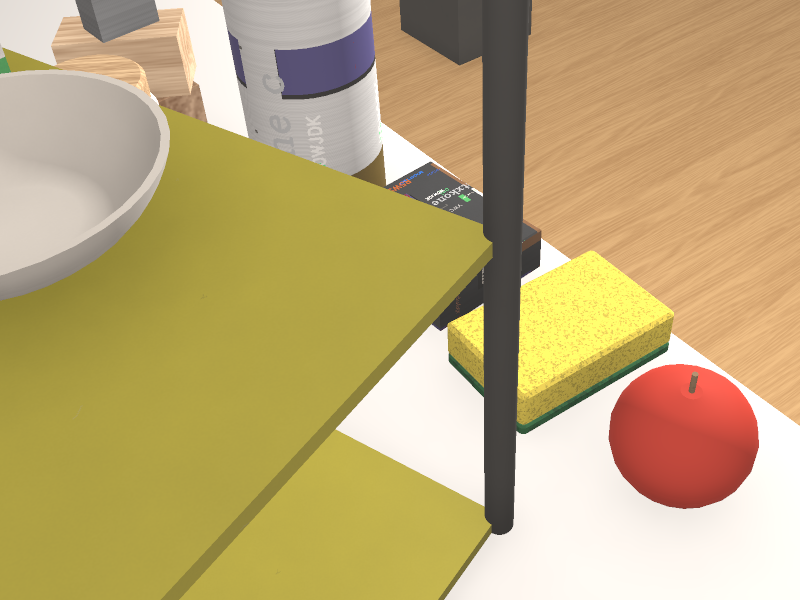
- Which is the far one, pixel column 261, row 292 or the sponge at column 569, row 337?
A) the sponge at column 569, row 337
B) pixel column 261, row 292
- A
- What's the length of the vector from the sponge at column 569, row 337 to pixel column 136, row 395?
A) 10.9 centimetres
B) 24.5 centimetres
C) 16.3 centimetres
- B
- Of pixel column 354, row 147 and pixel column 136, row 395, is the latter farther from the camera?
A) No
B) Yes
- A
